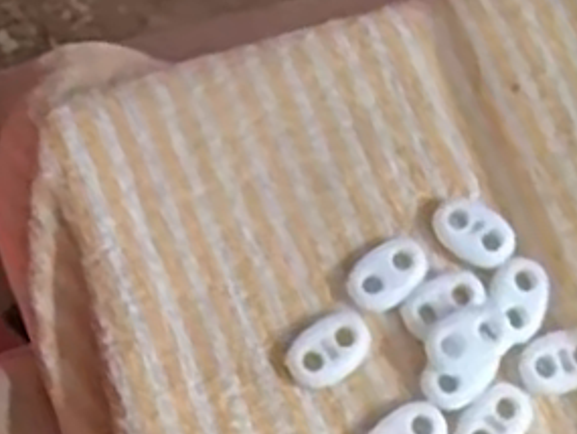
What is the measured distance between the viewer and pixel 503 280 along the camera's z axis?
1.100ft

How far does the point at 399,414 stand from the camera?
326 mm

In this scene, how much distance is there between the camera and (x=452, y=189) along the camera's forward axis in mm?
347

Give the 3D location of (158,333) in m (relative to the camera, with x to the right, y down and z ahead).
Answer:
(-0.033, 0.030, 0.334)

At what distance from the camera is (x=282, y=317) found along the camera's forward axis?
13.28 inches

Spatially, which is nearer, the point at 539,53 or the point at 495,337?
the point at 495,337

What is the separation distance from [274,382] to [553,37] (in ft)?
0.408

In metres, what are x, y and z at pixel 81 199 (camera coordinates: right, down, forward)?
(-0.055, -0.005, 0.344)

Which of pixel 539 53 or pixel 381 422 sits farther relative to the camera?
pixel 539 53

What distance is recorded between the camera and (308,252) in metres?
0.344

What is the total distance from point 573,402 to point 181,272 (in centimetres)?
10.7

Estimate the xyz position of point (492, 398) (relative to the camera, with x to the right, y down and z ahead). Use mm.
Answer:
(52, 46, 328)

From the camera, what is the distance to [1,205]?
1.252 ft

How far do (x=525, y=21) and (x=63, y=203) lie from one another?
5.42 inches

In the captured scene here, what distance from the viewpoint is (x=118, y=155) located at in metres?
0.349

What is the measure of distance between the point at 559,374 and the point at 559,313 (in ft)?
0.062

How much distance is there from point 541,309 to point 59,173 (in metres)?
0.132

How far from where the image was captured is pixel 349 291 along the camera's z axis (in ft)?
1.098

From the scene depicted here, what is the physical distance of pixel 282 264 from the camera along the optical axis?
1.122 feet
